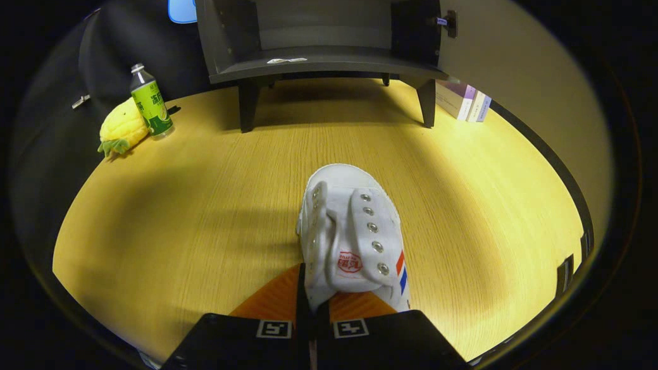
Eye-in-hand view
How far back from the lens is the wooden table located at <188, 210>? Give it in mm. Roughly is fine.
Approximately 199 mm

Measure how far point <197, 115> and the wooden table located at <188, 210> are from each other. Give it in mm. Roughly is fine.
Approximately 295 mm

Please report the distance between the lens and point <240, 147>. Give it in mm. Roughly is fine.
Approximately 278 mm

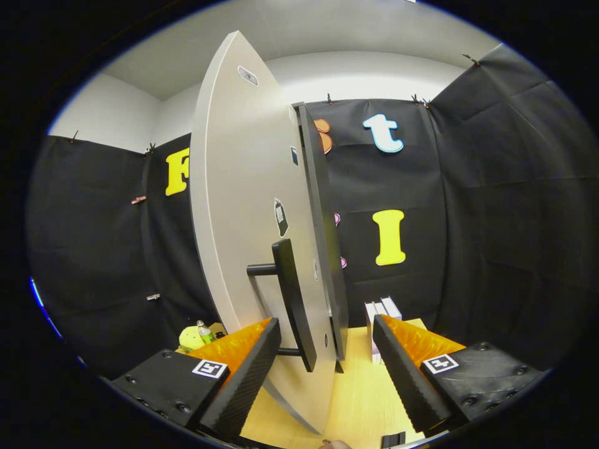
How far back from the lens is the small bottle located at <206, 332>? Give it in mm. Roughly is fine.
Approximately 704 mm

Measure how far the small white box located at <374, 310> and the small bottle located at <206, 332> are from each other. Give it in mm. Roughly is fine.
Approximately 714 mm

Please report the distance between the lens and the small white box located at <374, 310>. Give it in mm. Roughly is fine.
Approximately 674 mm

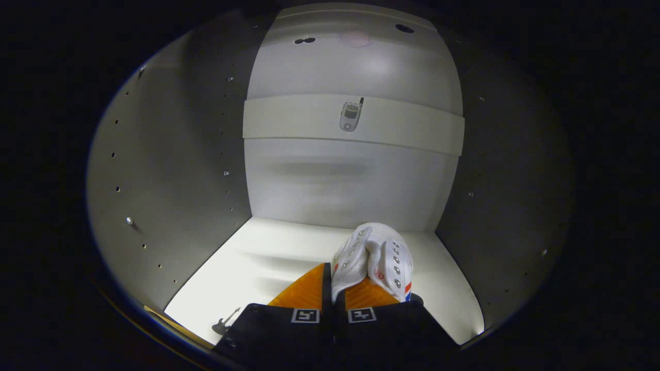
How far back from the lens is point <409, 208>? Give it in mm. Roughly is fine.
Approximately 263 mm

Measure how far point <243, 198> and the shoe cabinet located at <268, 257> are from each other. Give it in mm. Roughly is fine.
Approximately 128 mm

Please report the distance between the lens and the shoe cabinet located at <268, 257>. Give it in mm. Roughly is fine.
Approximately 193 mm

